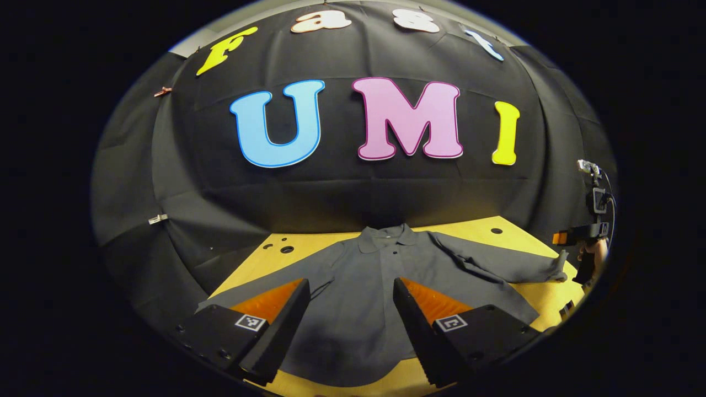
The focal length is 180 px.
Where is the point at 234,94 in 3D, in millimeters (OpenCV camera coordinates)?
(-428, -447, 413)

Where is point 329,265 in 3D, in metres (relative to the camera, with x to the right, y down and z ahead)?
(-0.073, 0.220, 0.512)

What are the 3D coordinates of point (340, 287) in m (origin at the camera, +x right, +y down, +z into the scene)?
(-0.033, 0.253, 0.415)

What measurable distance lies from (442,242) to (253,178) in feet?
2.334

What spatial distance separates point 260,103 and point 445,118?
0.607m

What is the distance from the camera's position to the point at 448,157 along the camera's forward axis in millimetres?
517

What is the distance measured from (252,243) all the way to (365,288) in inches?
23.56

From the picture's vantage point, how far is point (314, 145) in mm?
516

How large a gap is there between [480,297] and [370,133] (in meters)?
0.584

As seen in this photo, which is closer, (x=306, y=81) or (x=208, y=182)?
(x=306, y=81)

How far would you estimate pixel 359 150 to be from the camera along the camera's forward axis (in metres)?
0.522

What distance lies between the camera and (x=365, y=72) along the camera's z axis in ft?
1.311

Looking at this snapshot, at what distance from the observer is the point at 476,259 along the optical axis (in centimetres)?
35.3

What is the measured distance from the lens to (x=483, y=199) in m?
0.606

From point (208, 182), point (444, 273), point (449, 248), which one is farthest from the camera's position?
point (208, 182)

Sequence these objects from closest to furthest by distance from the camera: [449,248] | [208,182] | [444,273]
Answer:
[444,273] → [449,248] → [208,182]

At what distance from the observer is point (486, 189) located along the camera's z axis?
57.9cm

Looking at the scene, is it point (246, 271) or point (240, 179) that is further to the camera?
point (240, 179)

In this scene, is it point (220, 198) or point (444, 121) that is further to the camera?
point (220, 198)

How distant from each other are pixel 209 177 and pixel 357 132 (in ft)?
2.094

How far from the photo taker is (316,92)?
0.436 meters

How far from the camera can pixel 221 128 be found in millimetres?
470

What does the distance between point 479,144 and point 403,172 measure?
0.323m
